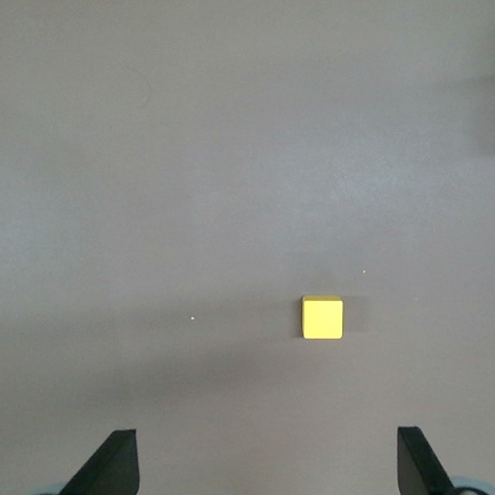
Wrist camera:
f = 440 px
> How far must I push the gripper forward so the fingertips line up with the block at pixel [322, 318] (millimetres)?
409 millimetres
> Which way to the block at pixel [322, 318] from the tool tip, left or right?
right
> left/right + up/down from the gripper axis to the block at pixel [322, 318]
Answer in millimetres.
47 millimetres right and 44 millimetres down
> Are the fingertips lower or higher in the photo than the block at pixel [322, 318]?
lower
